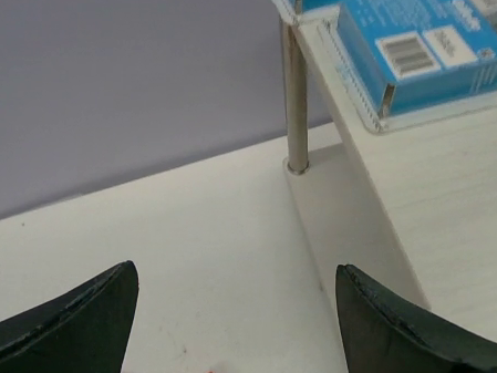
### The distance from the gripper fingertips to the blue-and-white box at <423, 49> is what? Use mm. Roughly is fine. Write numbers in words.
one hundred seventy-one millimetres

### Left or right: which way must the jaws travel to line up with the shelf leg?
right

